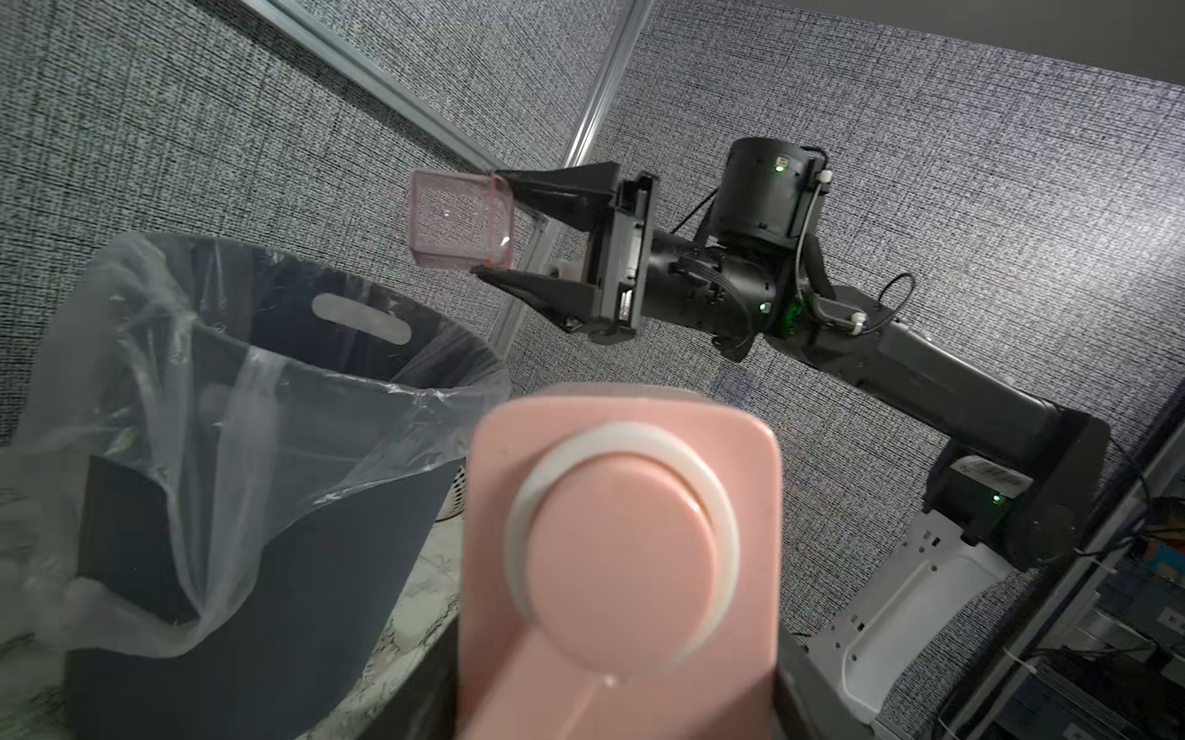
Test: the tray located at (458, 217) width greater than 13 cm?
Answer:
No.
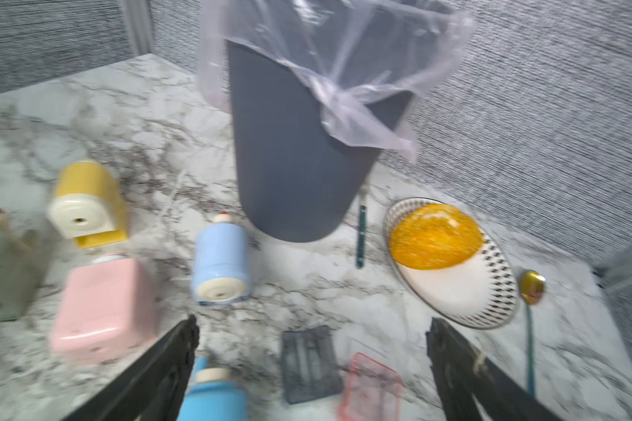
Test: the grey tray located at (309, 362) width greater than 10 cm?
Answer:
No.
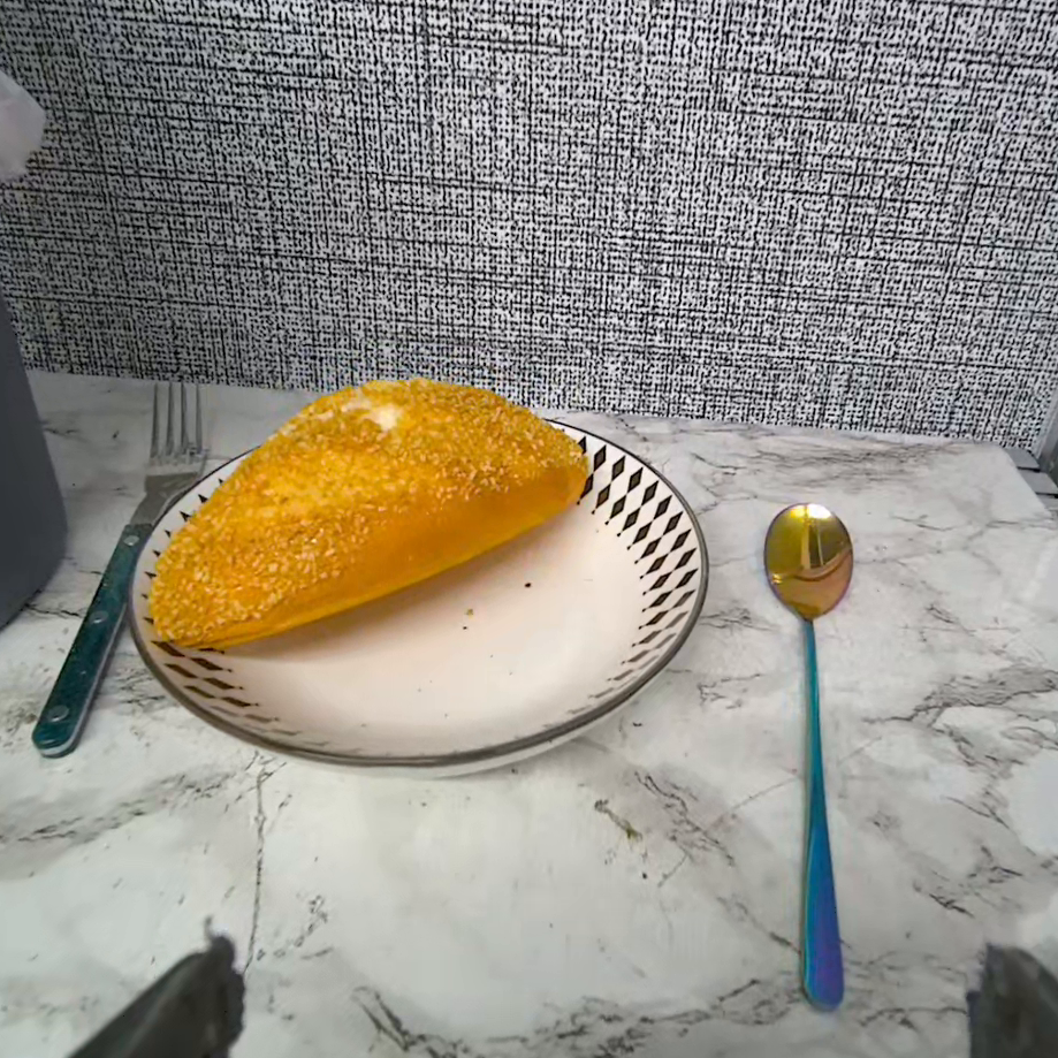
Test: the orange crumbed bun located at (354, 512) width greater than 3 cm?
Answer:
Yes.
